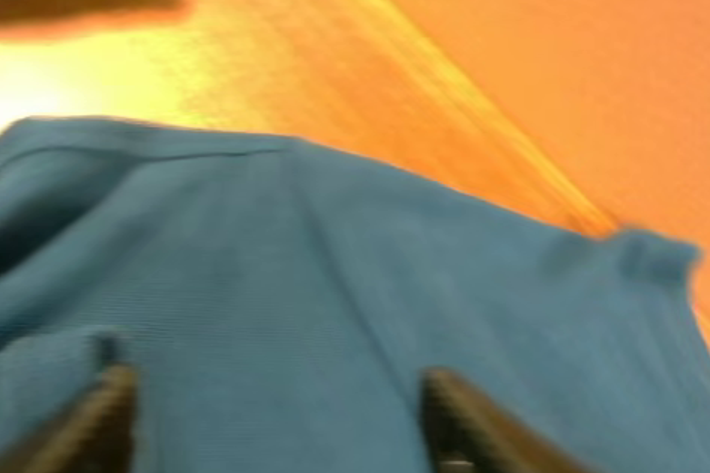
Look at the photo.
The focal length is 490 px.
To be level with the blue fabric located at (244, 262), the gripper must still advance 7.7 centimetres.
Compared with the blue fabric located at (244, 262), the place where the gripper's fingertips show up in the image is lower.
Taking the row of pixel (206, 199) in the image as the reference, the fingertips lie below it.
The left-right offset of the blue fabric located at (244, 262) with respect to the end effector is 1.6 centimetres to the left.
